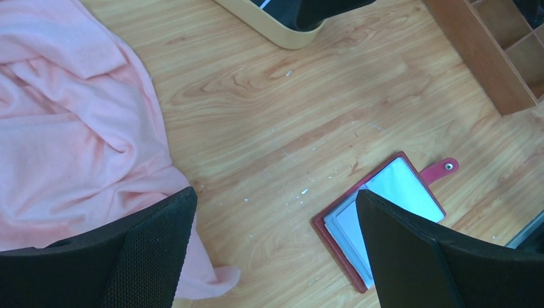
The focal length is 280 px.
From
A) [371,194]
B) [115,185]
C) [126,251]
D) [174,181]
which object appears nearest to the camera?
[126,251]

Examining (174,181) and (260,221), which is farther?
(260,221)

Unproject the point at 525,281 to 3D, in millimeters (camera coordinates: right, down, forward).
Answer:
(45, 23, 50)

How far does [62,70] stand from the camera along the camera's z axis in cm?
26.4

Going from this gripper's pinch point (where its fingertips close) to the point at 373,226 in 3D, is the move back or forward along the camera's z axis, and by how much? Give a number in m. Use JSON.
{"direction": "back", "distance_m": 0.028}

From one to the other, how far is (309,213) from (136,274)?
10.11 inches

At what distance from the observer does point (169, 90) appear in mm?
315

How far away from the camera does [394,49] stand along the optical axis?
41.0 centimetres

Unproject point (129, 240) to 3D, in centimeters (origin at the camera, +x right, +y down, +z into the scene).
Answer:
(-4.5, 2.5, 8.4)

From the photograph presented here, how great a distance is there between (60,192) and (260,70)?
24.5 cm

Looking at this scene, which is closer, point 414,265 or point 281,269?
point 414,265

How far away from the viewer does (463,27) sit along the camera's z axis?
41.5cm

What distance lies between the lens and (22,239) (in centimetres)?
23.2

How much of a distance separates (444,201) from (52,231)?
17.70 inches

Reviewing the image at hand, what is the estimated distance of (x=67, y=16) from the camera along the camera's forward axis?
26.8cm

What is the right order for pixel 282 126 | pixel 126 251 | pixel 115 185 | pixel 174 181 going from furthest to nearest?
pixel 282 126 → pixel 174 181 → pixel 115 185 → pixel 126 251

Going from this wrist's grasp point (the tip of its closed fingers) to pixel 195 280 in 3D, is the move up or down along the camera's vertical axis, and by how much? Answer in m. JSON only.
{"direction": "down", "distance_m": 0.089}

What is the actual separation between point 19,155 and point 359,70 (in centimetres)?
38.5

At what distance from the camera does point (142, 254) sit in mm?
92

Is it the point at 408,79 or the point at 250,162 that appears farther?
the point at 408,79

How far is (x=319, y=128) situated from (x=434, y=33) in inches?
10.51

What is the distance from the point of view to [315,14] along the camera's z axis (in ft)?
0.870

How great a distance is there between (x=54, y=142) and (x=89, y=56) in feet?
0.293

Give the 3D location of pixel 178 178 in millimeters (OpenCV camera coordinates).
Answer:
(-101, 22, 284)

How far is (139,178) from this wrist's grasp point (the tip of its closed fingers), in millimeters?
170

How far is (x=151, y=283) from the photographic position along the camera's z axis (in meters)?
0.098

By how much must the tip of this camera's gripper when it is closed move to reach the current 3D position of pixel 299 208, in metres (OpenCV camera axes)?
(0.028, 0.042, 0.178)
